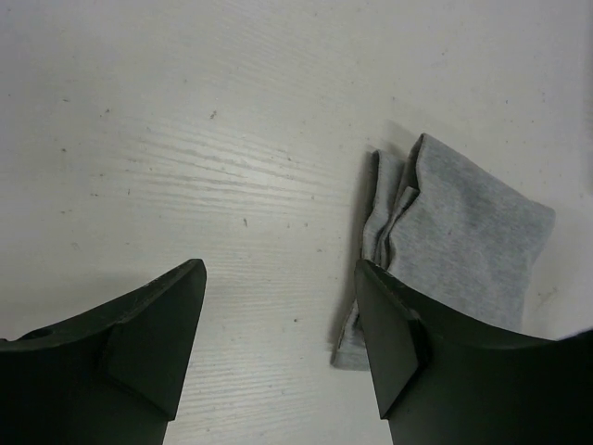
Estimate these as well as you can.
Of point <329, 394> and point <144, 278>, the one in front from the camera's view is point <144, 278>.
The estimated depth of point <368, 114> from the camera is 269mm.
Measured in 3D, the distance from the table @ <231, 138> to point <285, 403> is 172mm.
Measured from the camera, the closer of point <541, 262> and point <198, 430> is point <198, 430>.
